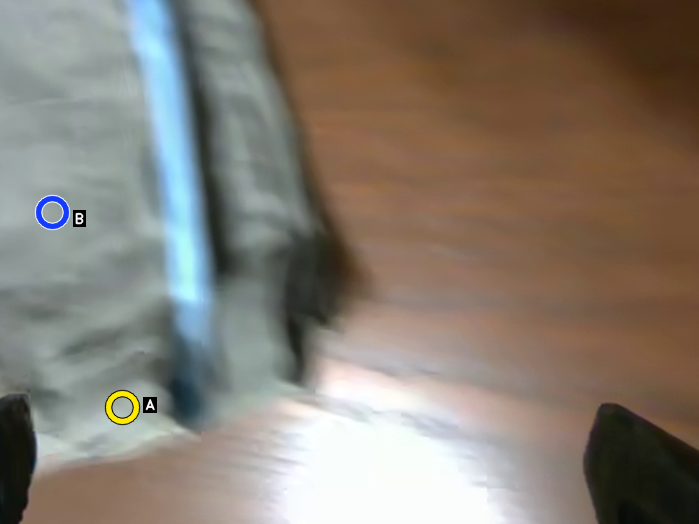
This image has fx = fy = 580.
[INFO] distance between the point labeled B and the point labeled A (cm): 9
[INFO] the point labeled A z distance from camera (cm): 25
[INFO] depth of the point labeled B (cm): 25
